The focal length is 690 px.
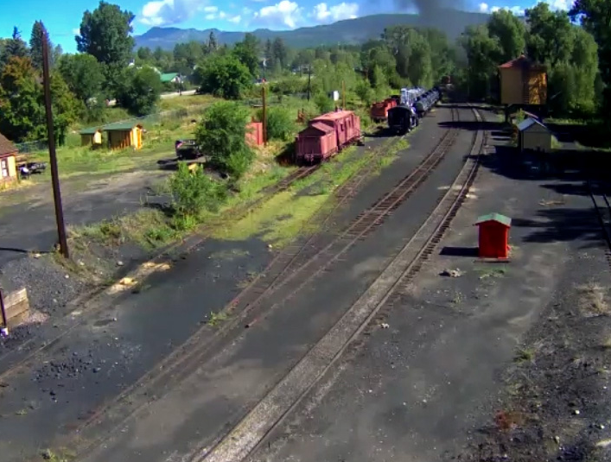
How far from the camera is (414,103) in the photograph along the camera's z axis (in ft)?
170

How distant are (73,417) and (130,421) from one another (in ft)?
2.68

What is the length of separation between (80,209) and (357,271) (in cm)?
1012

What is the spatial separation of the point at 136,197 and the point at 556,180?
1726cm

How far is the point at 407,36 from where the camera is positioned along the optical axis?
259 ft

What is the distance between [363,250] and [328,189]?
867cm

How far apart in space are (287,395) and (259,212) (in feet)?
44.0

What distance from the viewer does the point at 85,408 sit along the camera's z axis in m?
10.3

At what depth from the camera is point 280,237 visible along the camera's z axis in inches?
820

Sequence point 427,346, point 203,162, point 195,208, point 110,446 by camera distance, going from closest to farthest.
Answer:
point 110,446 → point 427,346 → point 195,208 → point 203,162

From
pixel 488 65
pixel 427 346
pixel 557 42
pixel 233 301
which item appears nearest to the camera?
pixel 427 346

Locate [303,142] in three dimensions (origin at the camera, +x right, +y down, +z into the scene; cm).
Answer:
(-8, -423, 3301)

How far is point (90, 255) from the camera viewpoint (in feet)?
58.7

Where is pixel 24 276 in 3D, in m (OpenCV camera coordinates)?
(-6.08, 0.99, 14.83)

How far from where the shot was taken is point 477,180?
29553mm

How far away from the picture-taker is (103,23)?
58.3 metres

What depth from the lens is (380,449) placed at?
9565 millimetres

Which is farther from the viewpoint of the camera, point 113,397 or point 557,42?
point 557,42

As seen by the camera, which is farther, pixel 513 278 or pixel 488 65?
pixel 488 65

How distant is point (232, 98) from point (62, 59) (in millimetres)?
27103

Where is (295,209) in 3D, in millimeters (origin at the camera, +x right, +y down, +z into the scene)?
(-372, -774, 24611)

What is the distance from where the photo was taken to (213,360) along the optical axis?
1244 cm

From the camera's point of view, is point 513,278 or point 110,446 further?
point 513,278
